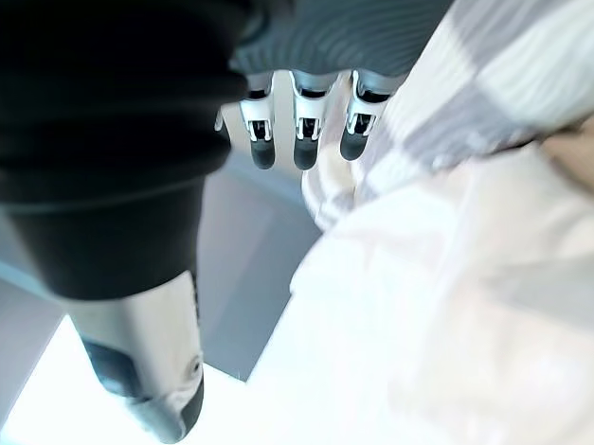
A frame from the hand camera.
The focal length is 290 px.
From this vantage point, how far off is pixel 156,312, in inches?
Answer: 2.5 inches
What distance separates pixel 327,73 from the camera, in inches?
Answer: 3.4 inches
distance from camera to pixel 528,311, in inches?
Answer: 8.0 inches
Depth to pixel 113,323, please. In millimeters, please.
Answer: 61 millimeters
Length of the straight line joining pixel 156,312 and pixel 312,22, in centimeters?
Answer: 7.5 centimeters
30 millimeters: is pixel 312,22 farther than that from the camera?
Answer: yes
